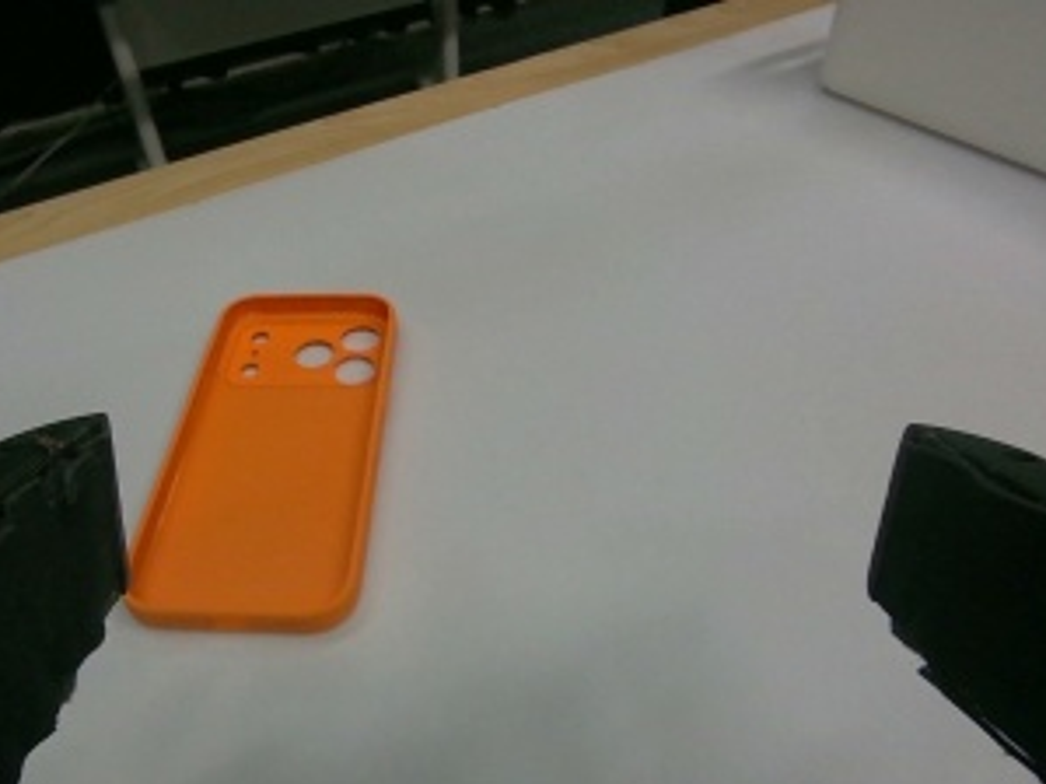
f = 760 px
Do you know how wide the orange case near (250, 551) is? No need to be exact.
3 in
